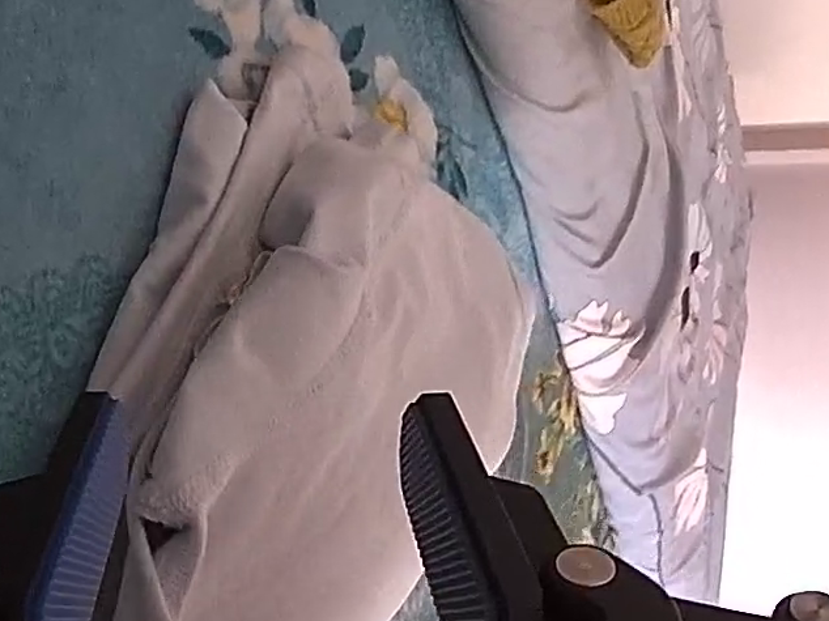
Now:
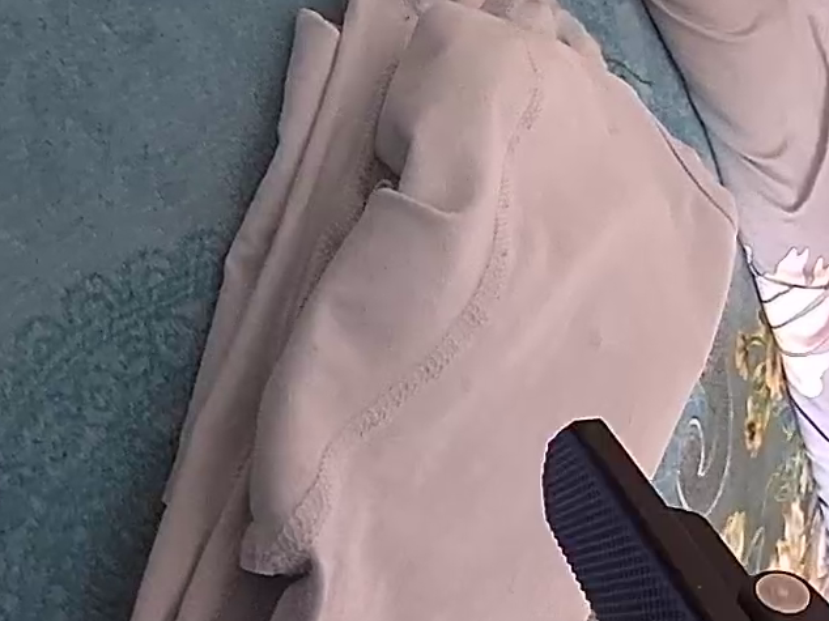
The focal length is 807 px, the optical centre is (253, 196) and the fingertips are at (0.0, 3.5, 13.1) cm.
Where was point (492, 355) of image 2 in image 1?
[358, 385]
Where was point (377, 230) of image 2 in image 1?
[285, 274]
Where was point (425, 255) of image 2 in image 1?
[321, 297]
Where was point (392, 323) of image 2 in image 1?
[292, 346]
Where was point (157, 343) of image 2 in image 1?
[50, 347]
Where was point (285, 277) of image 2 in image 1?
[188, 302]
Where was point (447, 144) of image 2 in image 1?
[340, 221]
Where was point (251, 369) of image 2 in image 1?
[149, 372]
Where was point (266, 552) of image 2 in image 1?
[157, 503]
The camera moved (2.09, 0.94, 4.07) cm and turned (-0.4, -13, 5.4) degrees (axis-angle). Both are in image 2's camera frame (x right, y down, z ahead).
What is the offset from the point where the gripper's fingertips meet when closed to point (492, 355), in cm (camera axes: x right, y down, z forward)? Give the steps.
Match in image 1: (358, 385)
Lens distortion: too large to triangulate
Depth ≈ 20.5 cm
Right of the camera ≈ 6.3 cm
Down from the camera ≈ 4.2 cm
Offset = (right, down, depth) − fingertips = (6.3, 4.2, 20.5) − (0.0, 3.5, 13.1) = (6.3, 0.7, 7.4) cm
Between the fingers? no
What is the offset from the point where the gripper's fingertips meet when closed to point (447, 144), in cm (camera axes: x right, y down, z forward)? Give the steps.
Match in image 1: (340, 221)
Lens distortion: too large to triangulate
Depth ≈ 20.4 cm
Right of the camera = (x − centre x) × depth / focal length = (447 − 253) × 20.4 / 807 = 4.9 cm
Down from the camera = (y − centre y) × depth / focal length = (144 − 196) × 20.4 / 807 = -1.3 cm
Offset = (right, down, depth) − fingertips = (4.9, -1.3, 20.4) − (0.0, 3.5, 13.1) = (4.9, -4.8, 7.3) cm
Between the fingers? no
